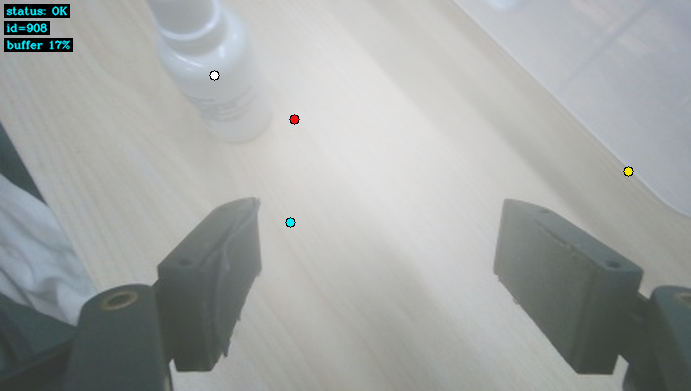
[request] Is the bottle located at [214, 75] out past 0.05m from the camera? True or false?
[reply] True.
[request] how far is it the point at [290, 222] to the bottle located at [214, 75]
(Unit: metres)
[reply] Approximately 0.065m.
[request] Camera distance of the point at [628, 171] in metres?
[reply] Approximately 0.163m.
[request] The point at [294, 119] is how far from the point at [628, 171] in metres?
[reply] Approximately 0.156m.
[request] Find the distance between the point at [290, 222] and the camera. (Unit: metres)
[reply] Approximately 0.150m.
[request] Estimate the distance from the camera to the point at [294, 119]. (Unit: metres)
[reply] Approximately 0.163m.
